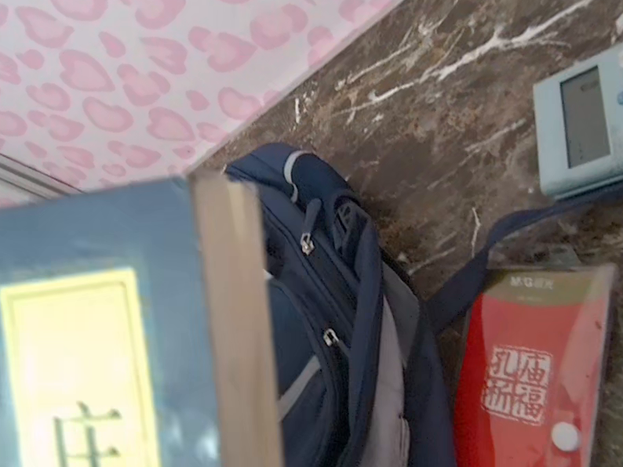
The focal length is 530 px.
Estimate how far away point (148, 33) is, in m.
0.645
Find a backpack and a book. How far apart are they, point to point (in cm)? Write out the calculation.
Backpack: pixel (364, 396), depth: about 28.6 cm
Book: pixel (537, 327), depth: about 29.2 cm
Difference in the image plane: about 10.2 cm
Depth difference = 29.2 - 28.6 = 0.6 cm
Straight-line distance = sqrt(difference in the image plane^2 + depth difference^2) = sqrt(10.2^2 + 0.6^2) = 10.2 cm
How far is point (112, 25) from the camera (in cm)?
64.2
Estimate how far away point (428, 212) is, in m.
0.397
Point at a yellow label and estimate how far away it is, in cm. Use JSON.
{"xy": [71, 320], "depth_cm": 9.8}
